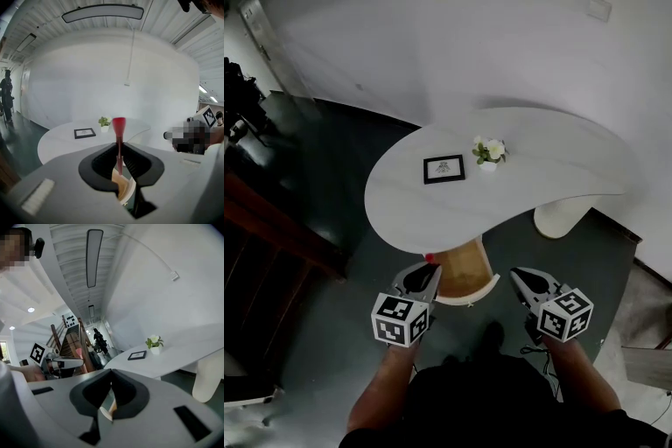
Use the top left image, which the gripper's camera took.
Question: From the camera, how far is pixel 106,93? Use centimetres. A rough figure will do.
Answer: 110 cm

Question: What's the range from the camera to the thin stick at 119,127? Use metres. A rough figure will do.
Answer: 0.10 m

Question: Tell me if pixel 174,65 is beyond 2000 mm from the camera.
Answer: no

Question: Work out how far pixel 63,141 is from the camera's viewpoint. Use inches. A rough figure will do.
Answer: 15 in

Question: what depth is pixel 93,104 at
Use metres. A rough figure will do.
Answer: 1.16 m

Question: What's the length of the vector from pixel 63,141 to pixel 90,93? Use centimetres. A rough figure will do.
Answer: 91 cm

